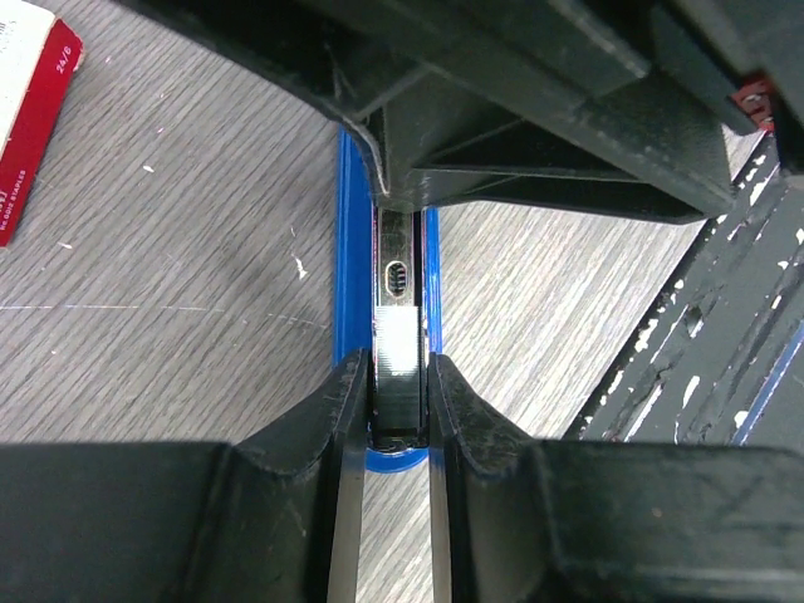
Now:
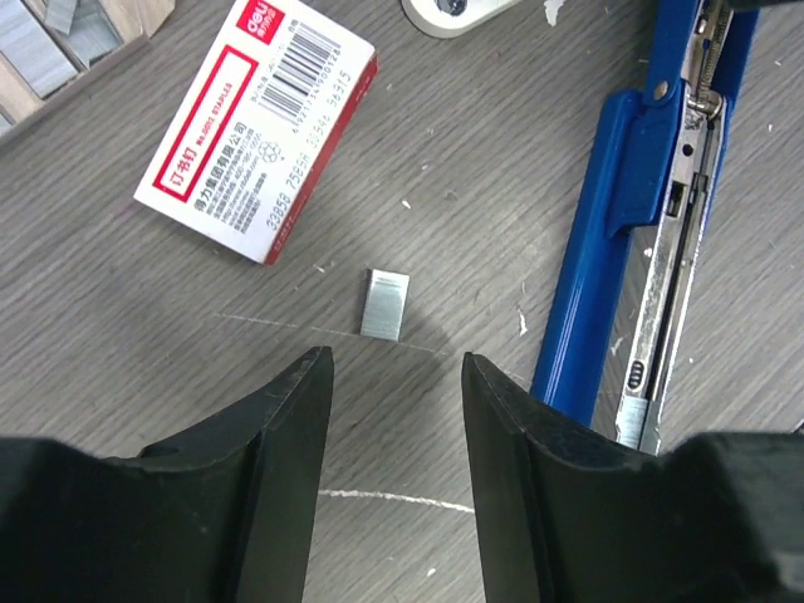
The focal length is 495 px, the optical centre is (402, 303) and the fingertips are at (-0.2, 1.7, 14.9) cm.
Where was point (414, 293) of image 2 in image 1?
[174, 254]
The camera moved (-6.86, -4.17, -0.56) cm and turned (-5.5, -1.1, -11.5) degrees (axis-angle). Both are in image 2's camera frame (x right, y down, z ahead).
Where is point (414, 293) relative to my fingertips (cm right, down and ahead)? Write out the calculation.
Match in image 1: (174, 254)
Lens distortion: small
Corrected for the turn = (174, 254) rotated by (5.5, 1.1, 11.5) degrees = (200, 162)
Parallax in x = 200 - 414 = -214 px
Pixels from centre = 200 - 402 = -202 px
Depth = (focal length × move right - pixels from centre × move ahead) / parallax = (495 × (-6.86) - (-202) × (-0.56)) / (-214) = (-3395.7 - 113.12) / (-214) = -3508.82 / (-214) = 16.4 cm
Right of the camera = (x - centre x) × depth / focal length = (414 - 402) × 16.4 / 495 = 0.4 cm
Down from the camera = (y - centre y) × depth / focal length = (293 - 303) × 16.4 / 495 = -0.3 cm
From the fingertips = (right, down, depth) - fingertips = (0.4, -0.3, 16.4) - (-0.2, 1.7, 14.9) = (0.6, -2.0, 1.5) cm
Is that point where the fingertips would close? no
